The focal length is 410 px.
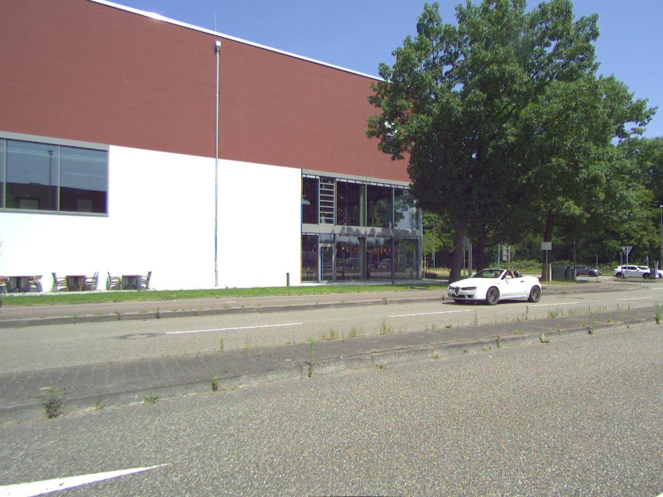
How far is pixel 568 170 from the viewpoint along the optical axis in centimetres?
2299

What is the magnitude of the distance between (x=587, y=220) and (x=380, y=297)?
27.9m

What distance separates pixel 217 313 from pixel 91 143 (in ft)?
47.6

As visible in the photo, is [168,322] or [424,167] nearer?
[168,322]

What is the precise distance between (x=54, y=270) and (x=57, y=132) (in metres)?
6.51

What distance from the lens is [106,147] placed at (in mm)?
21906

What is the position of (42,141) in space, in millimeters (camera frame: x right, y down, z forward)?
(-13918, -4974, 20733)

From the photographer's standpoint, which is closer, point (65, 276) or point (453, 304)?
point (453, 304)

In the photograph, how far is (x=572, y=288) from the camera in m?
21.8

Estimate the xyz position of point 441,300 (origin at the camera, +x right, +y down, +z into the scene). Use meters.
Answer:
(4.30, 1.95, 15.63)

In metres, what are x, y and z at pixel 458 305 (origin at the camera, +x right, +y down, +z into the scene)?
(4.26, 1.84, 13.38)

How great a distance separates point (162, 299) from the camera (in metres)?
14.3

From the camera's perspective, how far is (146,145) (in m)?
22.8

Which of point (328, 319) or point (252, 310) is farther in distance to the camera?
point (252, 310)

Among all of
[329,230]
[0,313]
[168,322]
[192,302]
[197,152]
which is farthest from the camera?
[329,230]

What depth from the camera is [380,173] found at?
1169 inches

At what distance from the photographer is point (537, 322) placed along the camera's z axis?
25.2 feet

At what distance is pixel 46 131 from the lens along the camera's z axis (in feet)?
68.1

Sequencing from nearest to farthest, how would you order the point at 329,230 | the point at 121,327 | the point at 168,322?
1. the point at 121,327
2. the point at 168,322
3. the point at 329,230

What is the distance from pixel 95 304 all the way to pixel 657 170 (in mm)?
95473

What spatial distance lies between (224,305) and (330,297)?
4.10 metres

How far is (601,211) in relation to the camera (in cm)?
3281

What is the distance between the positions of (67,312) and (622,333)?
13.1 m
